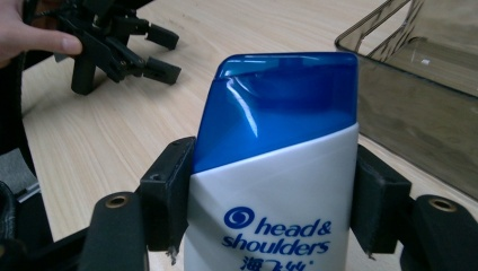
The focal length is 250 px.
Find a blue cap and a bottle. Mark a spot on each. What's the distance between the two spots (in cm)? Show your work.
Blue cap: pixel (281, 102), depth ≈ 7.5 cm
Bottle: pixel (271, 185), depth ≈ 7.4 cm
Offset in the image plane ≈ 2.5 cm
Depth offset = 7.5 − 7.4 = 0.1 cm
Total distance = √(offset in the image plane² + depth offset²) = √(2.5² + 0.1²) = 2.5 cm
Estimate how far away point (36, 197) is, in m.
0.296
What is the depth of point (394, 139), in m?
0.185
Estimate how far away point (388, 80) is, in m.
0.155
